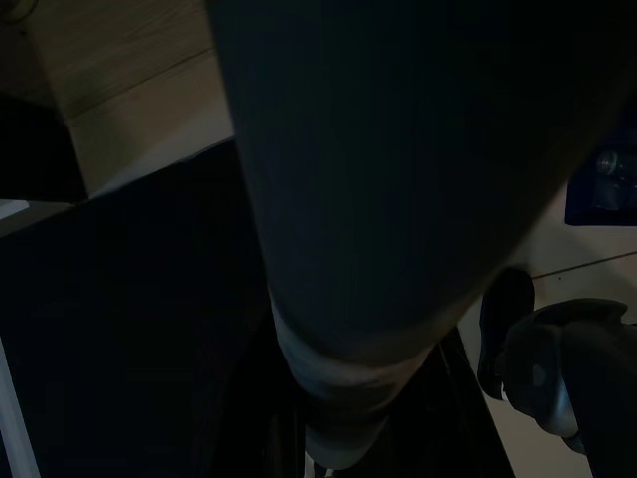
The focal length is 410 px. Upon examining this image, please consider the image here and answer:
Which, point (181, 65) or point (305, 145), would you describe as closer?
point (305, 145)

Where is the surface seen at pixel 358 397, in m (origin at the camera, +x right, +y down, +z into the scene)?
(0.006, 0.026, 0.065)

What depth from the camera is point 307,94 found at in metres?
0.041

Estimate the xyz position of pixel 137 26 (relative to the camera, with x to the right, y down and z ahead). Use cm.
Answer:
(-31.6, -36.1, 68.1)

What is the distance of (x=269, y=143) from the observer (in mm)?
46

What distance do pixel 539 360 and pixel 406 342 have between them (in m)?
0.295

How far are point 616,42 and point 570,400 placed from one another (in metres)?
0.284

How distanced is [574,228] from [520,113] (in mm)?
612

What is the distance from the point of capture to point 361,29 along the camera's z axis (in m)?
0.037

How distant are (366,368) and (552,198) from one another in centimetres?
3.5

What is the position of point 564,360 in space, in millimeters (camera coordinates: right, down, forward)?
(161, 82, 268)

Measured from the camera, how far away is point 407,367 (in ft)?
0.207

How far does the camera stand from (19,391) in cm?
80.3

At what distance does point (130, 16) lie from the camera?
684mm

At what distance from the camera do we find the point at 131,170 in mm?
699

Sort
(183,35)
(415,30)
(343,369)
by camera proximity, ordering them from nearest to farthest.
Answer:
(415,30), (343,369), (183,35)

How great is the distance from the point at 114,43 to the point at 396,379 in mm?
821

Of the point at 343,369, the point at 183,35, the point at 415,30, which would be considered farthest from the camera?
the point at 183,35

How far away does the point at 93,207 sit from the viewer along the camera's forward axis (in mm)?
728

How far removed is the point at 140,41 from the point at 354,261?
78.2 cm

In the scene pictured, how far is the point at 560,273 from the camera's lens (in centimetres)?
56.2

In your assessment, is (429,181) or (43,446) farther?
(43,446)
